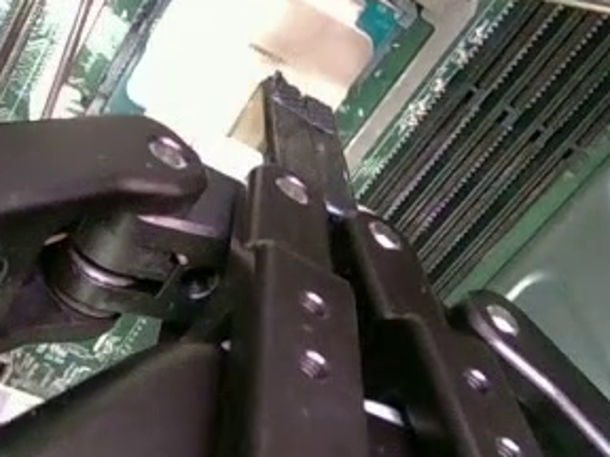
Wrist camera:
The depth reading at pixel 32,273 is 10.8 centimetres.
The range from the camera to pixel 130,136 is 11.1 centimetres.
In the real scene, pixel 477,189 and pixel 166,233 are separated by 11.8 centimetres, point to point.
